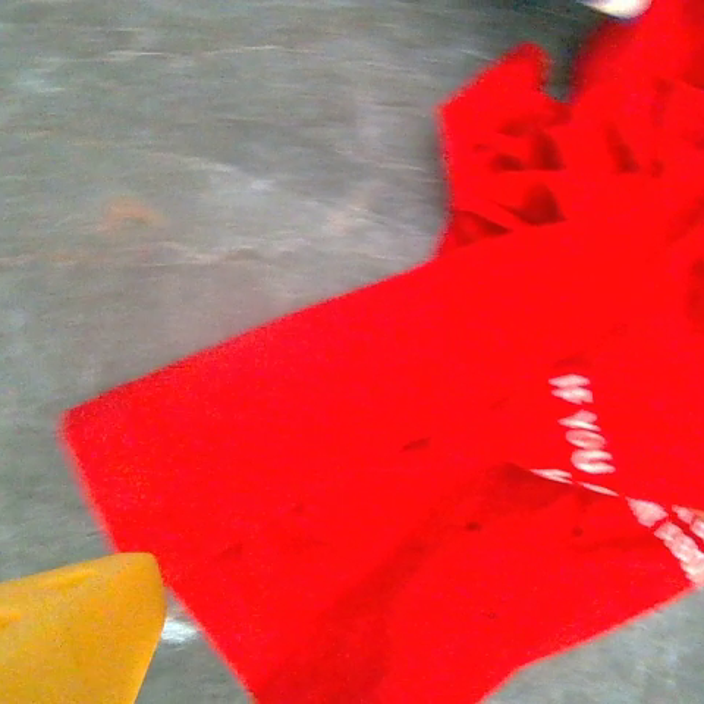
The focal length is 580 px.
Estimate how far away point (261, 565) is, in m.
0.189
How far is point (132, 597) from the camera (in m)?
0.086
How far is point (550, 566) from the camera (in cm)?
19.7
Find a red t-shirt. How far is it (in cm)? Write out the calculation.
Position in the image: (415, 486)
Edge pixels: (440, 116), (662, 604)
Size in pixels = √((662 − 440)² + (604 − 116)²) = 536 px
Actual size ≈ 19.0 cm
Distance = focal length × actual size / size in pixels = 580 × 19.0 / 536 = 20.6 cm
